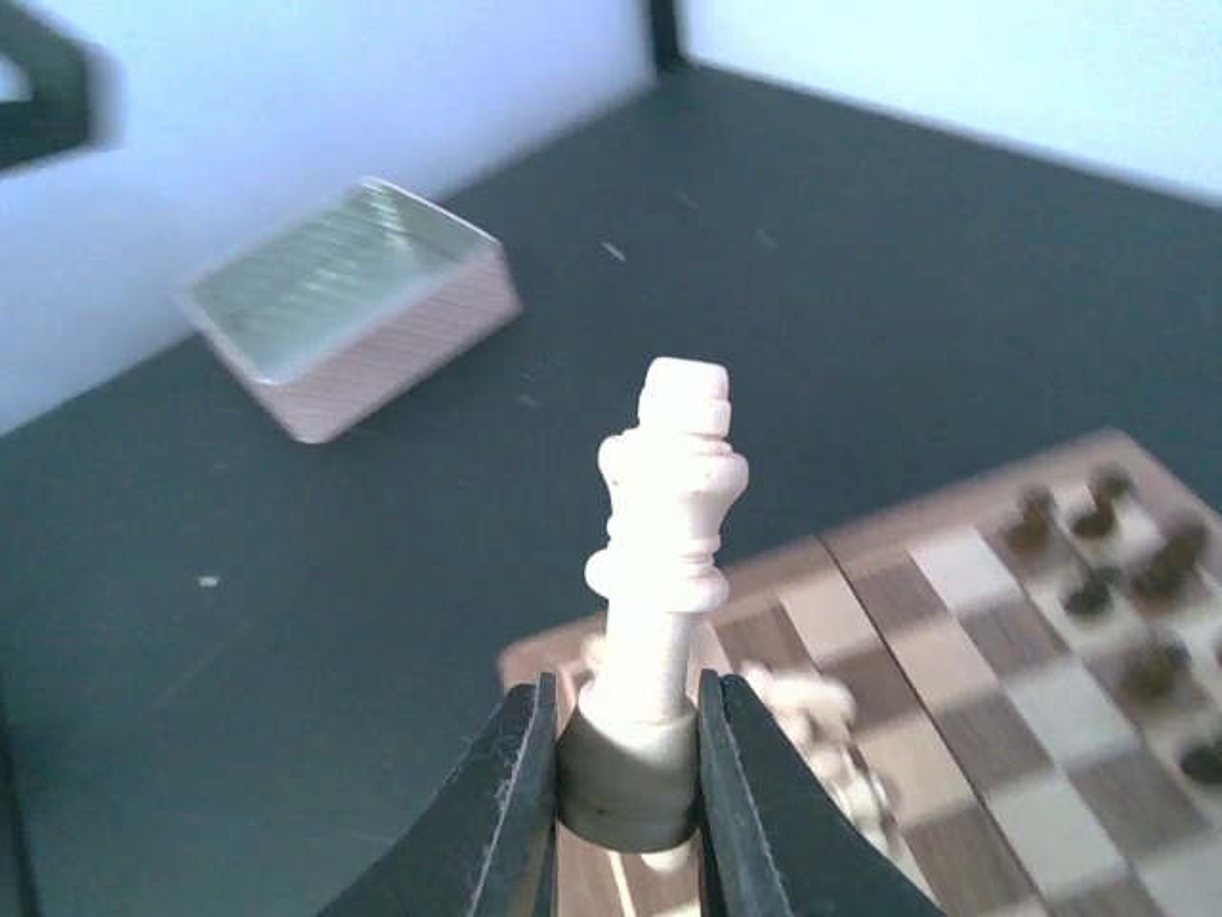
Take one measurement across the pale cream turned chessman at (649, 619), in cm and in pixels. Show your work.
Real size ≈ 5.6 cm
Endpoints: (614, 849), (689, 362)
Size in pixels = √((689 − 614)² + (849 − 362)²) = 493 px
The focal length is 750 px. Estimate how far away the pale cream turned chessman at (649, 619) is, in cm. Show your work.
Depth = focal length × real size / size in pixels = 750 × 5.6 / 493 = 8.5 cm
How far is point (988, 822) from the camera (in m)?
0.235
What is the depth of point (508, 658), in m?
0.308
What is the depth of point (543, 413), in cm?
43.8
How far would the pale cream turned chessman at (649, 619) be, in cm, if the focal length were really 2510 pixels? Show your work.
Depth = focal length × real size / size in pixels = 2510 × 5.6 / 493 = 28.5 cm
